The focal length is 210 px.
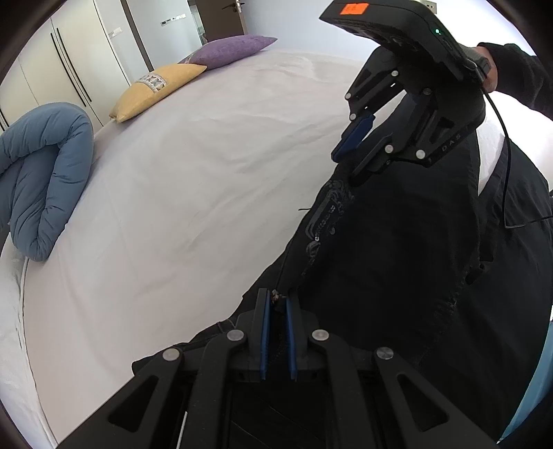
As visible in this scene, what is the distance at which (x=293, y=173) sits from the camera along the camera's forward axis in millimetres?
267

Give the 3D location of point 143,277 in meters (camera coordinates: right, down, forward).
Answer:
(-0.169, 0.055, 0.235)

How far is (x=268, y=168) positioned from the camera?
280mm

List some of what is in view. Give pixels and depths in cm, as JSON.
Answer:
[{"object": "white bed", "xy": [207, 172], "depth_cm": 30.1}]

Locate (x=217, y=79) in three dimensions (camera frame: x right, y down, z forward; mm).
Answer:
(-198, -546, 587)

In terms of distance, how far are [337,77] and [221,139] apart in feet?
1.251

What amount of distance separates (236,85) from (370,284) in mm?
621

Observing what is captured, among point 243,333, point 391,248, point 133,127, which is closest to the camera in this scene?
point 243,333

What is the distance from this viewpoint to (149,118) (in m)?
0.541

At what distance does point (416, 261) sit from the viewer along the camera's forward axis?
16.1cm

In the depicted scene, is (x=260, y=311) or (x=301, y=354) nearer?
(x=301, y=354)

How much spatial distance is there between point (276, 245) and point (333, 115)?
0.272 meters

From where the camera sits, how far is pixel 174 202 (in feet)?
0.936

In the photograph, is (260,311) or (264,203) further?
(264,203)

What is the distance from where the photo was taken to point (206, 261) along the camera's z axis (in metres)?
0.226

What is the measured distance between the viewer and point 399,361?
0.184 feet

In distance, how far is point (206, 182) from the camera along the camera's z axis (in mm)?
290

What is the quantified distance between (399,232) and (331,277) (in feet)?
0.268
